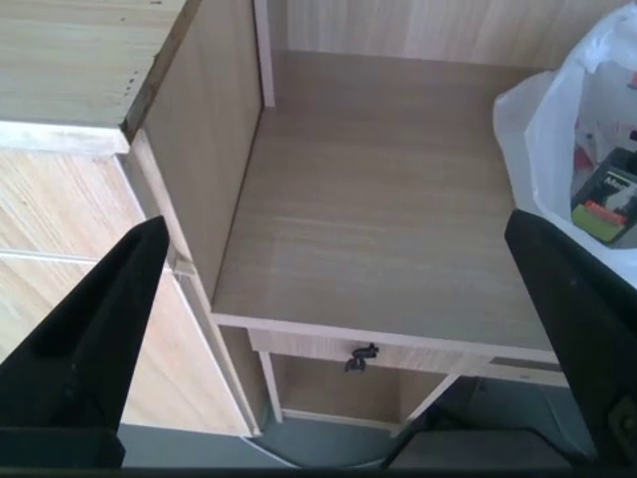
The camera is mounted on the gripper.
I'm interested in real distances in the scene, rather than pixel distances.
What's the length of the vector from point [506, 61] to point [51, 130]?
0.675 m
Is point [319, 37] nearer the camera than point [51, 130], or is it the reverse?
Point [51, 130]
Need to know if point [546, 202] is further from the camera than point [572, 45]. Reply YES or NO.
NO
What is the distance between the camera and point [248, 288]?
0.467 m
